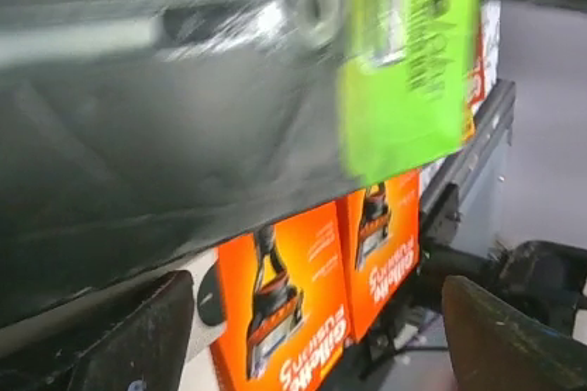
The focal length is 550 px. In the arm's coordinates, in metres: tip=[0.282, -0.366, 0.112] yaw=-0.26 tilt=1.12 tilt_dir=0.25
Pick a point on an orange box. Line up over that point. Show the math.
Orange box: pixel (280, 343)
Spot straight below the gripper: (208, 253)
Error right in the picture ≈ 0.078 m
Error up in the picture ≈ -0.095 m
Picture right, in the arm's axes = (cos(yaw), sin(yaw)) = (cos(-0.26), sin(-0.26)) = (0.966, -0.257)
Picture up, in the arm's axes = (-sin(yaw), cos(yaw)) = (0.257, 0.966)
Move = error right · picture right + error up · picture up = 0.078 · (0.966, -0.257) + (-0.095) · (0.257, 0.966) = (0.051, -0.112) m
New position = tip + move = (0.282, -0.366) + (0.051, -0.112) = (0.333, -0.478) m
Distance to move = √(0.051² + (-0.112)²) = 0.123 m
Lined up before moving (within 0.02 m)? 0.123 ≥ 0.02, so no
